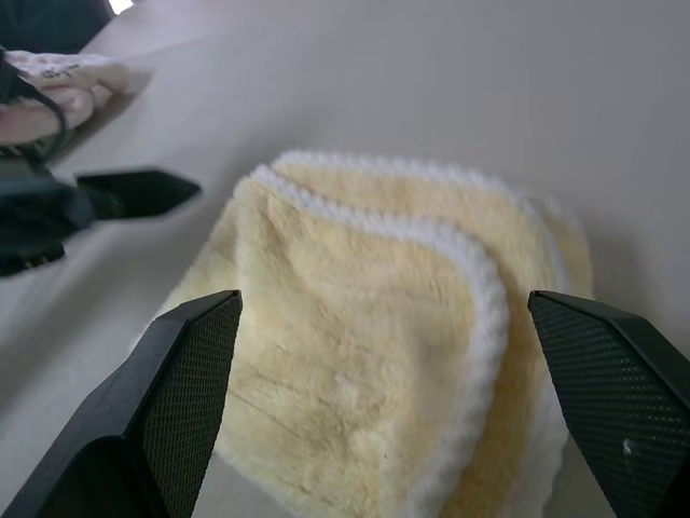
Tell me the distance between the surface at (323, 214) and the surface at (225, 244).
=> 6.5 cm
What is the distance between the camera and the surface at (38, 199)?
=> 16.4 cm
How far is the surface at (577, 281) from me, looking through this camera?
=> 13.4 cm
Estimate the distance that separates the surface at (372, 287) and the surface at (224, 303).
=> 8.2 cm
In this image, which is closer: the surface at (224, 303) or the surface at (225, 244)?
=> the surface at (224, 303)
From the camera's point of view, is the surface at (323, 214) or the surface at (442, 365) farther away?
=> the surface at (323, 214)
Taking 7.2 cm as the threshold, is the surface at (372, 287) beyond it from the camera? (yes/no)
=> yes
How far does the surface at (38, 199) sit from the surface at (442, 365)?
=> 16.4 cm
